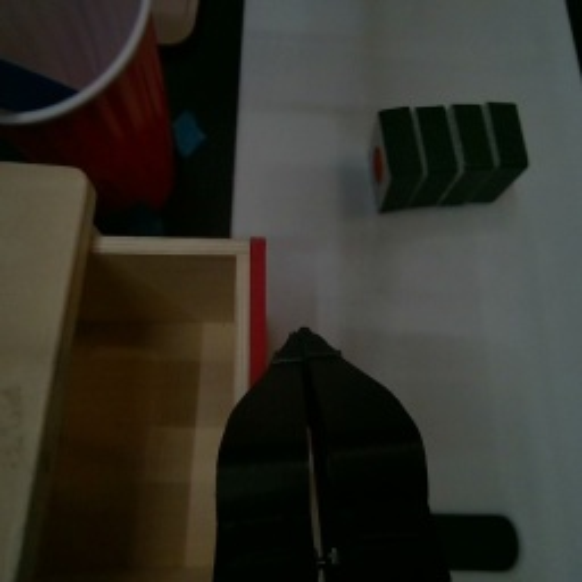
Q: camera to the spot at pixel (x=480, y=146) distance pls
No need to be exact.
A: around 21 cm
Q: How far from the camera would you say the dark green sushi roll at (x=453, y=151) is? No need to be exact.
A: around 21 cm
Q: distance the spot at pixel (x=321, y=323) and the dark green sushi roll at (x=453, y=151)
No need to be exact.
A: around 11 cm
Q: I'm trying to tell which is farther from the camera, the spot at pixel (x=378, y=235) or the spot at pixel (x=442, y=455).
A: the spot at pixel (x=378, y=235)
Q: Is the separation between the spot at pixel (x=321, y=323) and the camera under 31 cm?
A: yes
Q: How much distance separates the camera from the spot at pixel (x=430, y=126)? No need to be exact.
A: around 21 cm
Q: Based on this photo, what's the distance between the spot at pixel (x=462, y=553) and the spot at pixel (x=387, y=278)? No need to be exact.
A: around 13 cm
